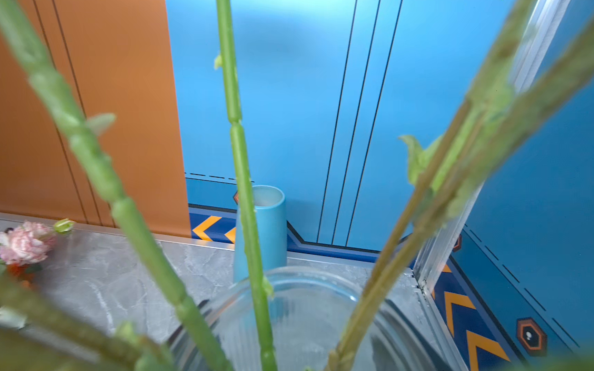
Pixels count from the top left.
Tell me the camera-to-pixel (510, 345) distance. Maybe 36.0cm.
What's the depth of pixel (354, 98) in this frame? Maybe 43.5cm.
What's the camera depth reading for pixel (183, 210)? Approximately 57.2cm.
